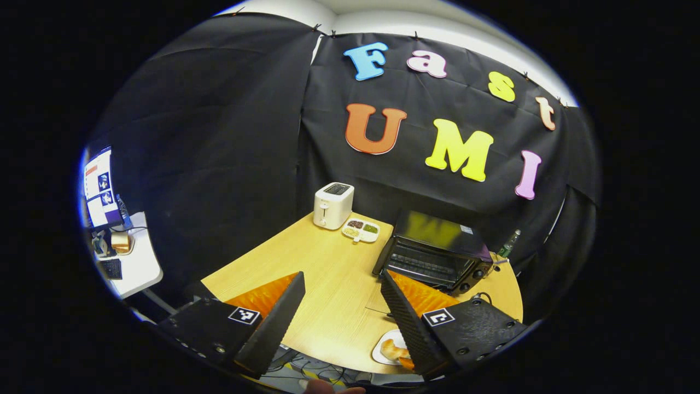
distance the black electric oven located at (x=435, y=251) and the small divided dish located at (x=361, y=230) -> 356 millimetres.
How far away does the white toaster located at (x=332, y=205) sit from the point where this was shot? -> 629 millimetres.
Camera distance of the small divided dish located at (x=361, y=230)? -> 694 millimetres.
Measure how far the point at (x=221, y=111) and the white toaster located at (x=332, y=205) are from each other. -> 611 millimetres.
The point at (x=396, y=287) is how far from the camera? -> 113 millimetres.
